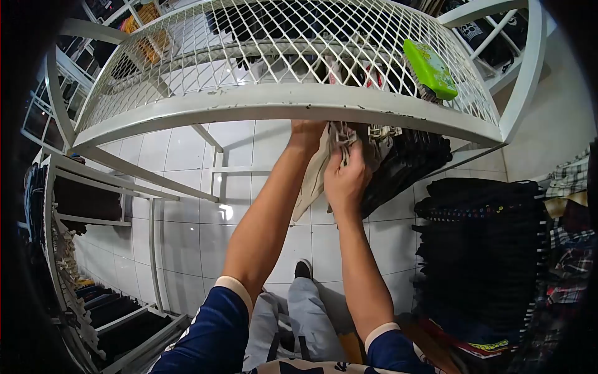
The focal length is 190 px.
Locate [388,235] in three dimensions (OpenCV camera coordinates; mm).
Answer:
(558, 356, 1252)

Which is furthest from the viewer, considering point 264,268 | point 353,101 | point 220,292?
point 264,268

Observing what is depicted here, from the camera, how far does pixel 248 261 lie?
26.7 cm

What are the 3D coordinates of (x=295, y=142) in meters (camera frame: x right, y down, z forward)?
(-0.024, -0.070, 0.303)

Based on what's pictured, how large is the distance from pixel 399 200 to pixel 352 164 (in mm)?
1164

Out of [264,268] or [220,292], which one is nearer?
[220,292]

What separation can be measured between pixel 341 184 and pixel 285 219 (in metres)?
0.107

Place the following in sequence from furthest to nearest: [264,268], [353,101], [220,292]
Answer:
[264,268], [220,292], [353,101]

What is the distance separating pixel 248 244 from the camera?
270 millimetres

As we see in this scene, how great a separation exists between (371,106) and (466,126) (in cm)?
16.7

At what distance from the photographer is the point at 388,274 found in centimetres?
125.3

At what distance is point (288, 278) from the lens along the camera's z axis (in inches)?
43.95

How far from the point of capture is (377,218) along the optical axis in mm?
1261

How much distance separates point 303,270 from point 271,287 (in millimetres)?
297

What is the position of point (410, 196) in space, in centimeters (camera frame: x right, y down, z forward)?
(76.3, 8.4, 131.2)

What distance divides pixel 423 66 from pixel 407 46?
54 millimetres

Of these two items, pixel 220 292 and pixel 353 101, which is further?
pixel 220 292

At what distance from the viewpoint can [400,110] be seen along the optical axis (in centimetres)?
19.9

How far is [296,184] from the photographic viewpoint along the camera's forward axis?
0.309 metres

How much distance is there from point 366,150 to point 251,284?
1.175 feet

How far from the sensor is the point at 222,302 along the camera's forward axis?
0.673 feet

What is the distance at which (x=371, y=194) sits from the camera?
1.613 ft
